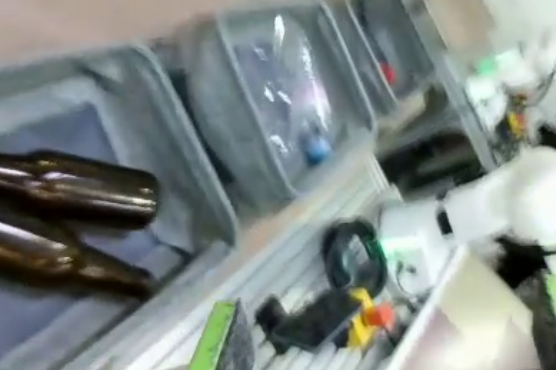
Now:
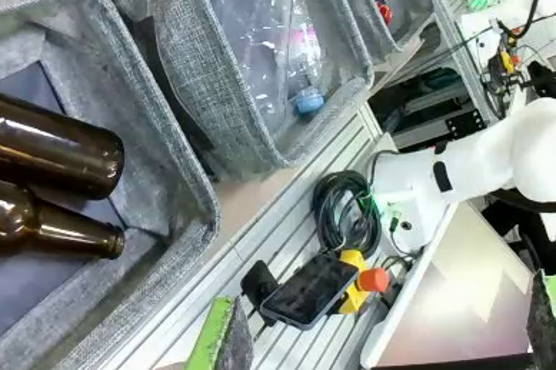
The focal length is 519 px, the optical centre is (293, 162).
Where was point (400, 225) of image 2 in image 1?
[406, 268]
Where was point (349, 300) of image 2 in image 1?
[355, 332]
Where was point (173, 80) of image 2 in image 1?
[202, 122]
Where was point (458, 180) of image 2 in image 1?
[458, 223]
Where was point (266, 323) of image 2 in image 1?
[277, 351]
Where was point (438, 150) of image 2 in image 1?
[439, 197]
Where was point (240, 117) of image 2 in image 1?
[258, 155]
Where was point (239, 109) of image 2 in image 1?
[257, 148]
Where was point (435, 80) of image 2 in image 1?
[446, 145]
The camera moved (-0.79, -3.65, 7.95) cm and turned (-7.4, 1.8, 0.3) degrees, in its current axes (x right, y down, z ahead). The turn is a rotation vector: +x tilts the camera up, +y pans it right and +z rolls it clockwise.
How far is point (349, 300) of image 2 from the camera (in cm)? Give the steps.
In image 1: (355, 332)
Lens distortion: too large to triangulate
Estimated depth ≈ 78.3 cm
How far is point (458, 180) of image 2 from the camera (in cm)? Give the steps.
In image 1: (458, 223)
Lens distortion: too large to triangulate
Estimated depth ≈ 89.0 cm
